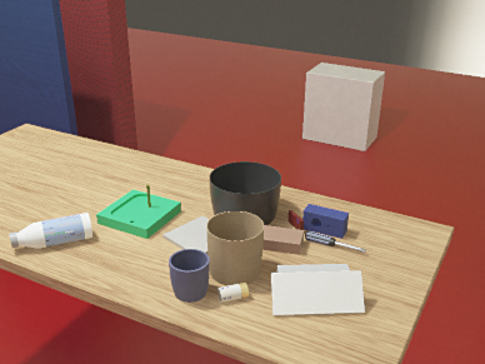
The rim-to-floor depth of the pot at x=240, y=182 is 8.5cm.
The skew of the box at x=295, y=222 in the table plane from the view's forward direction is 26°.
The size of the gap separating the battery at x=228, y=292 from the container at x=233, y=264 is 1.6cm.
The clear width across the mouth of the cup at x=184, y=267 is 6.4cm.
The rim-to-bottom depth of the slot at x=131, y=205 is 0.7cm.
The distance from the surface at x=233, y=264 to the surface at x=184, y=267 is 9.1cm.
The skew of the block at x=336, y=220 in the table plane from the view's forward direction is 65°.
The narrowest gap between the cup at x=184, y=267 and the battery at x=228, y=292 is 1.9cm.
